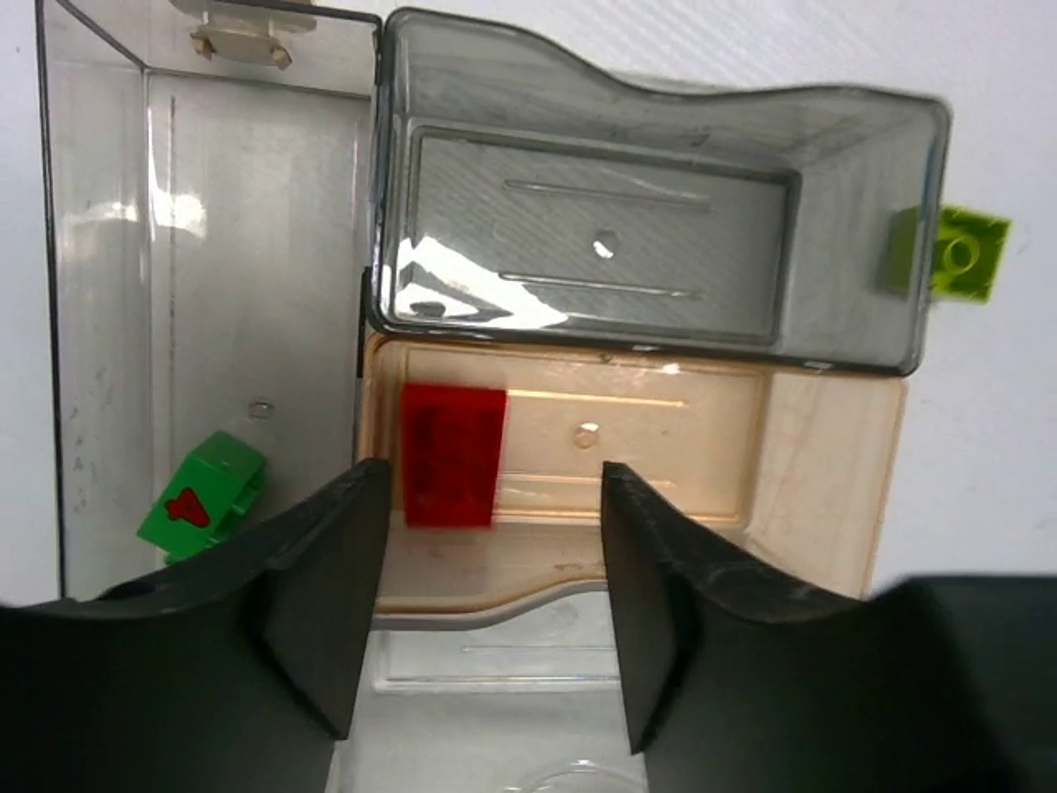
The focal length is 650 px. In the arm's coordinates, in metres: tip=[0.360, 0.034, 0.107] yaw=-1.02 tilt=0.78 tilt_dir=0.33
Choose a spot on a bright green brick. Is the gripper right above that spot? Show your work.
Bright green brick: pixel (200, 496)
Where the gripper would land: (459, 426)
Gap right in the image: about -0.081 m
Gap up in the image: about -0.019 m
Image right, in the arm's axes = (cos(yaw), sin(yaw)) = (cos(-1.02), sin(-1.02)) = (0.523, -0.852)
Image up, in the arm's axes = (-sin(yaw), cos(yaw)) = (0.852, 0.523)
Move = gap right * image right + gap up * image up = -0.081 * (0.523, -0.852) + (-0.019) * (0.852, 0.523) = (-0.059, 0.059) m
New position = tip + move = (0.360, 0.034) + (-0.059, 0.059) = (0.301, 0.093) m
Length of the move = sqrt((-0.059)^2 + 0.059^2) = 0.083 m
Lined up (within 0.02 m)? 0.083 >= 0.02, so no
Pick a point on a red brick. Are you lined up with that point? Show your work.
Red brick: pixel (455, 456)
Where the gripper would land: (459, 426)
Gap right in the image: about -0.002 m
Gap up in the image: about -0.011 m
Image right, in the arm's axes = (cos(yaw), sin(yaw)) = (cos(-1.02), sin(-1.02)) = (0.523, -0.852)
Image up, in the arm's axes = (-sin(yaw), cos(yaw)) = (0.852, 0.523)
Move = gap right * image right + gap up * image up = -0.002 * (0.523, -0.852) + (-0.011) * (0.852, 0.523) = (-0.010, -0.004) m
New position = tip + move = (0.360, 0.034) + (-0.010, -0.004) = (0.350, 0.030) m
Length of the move = sqrt((-0.010)^2 + (-0.004)^2) = 0.011 m
Lined up (within 0.02 m)? 0.011 < 0.02, so yes
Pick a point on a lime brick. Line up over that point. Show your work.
Lime brick: pixel (966, 251)
Where the gripper would land: (459, 426)
Gap right in the image: about 0.192 m
Gap up in the image: about 0.060 m
Image right, in the arm's axes = (cos(yaw), sin(yaw)) = (cos(-1.02), sin(-1.02)) = (0.523, -0.852)
Image up, in the arm's axes = (-sin(yaw), cos(yaw)) = (0.852, 0.523)
Move = gap right * image right + gap up * image up = 0.192 * (0.523, -0.852) + 0.060 * (0.852, 0.523) = (0.152, -0.132) m
New position = tip + move = (0.360, 0.034) + (0.152, -0.132) = (0.512, -0.098) m
Length of the move = sqrt(0.152^2 + (-0.132)^2) = 0.201 m
Lined up before the move (within 0.02 m)? 0.201 >= 0.02, so no
